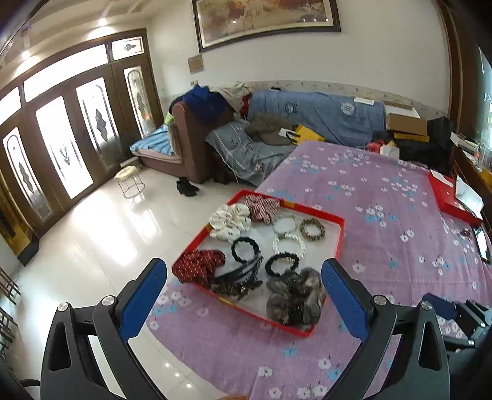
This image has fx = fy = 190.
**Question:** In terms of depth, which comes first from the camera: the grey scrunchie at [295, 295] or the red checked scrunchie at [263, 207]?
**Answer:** The grey scrunchie.

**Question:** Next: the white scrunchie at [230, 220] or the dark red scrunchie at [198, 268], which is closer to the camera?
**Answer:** The nearer one is the dark red scrunchie.

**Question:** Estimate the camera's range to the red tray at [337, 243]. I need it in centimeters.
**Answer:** Close to 35.3 cm.

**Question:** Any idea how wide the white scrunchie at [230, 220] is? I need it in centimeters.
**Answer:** Around 8.3 cm across.

